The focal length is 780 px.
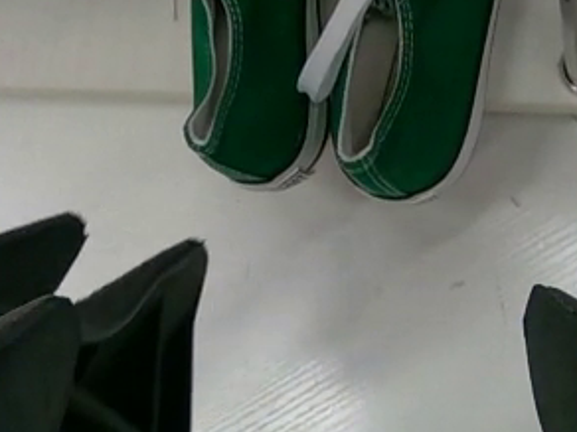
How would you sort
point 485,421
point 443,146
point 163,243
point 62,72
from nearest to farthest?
point 443,146 → point 485,421 → point 62,72 → point 163,243

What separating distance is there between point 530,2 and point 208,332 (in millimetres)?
263

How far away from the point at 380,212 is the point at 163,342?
22.3cm

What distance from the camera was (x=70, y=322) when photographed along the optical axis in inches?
5.82

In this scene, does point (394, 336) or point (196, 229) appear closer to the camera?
point (394, 336)

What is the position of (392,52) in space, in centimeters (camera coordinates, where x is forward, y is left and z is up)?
(34.4, -4.6, 7.3)

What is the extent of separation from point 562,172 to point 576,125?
0.027 m

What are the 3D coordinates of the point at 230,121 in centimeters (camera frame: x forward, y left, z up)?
(33.8, 2.5, 4.1)

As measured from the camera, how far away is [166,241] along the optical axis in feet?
1.636

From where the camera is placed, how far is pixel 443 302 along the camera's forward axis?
431mm

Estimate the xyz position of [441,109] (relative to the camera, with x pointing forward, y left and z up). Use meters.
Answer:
(0.341, -0.067, 0.047)

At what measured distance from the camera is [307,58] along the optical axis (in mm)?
366

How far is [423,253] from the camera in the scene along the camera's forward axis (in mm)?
439

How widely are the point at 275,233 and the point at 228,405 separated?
0.106 m

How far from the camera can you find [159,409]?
249mm

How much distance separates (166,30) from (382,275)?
18.5 centimetres

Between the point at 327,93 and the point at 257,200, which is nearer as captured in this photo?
the point at 327,93

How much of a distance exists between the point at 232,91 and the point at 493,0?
0.419ft

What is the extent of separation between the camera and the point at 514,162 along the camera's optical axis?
0.428m

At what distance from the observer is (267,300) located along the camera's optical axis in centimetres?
46.8

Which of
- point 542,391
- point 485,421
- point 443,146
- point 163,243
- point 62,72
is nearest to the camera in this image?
point 542,391

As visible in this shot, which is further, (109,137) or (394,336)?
(109,137)

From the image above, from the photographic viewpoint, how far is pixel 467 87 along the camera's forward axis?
0.347m
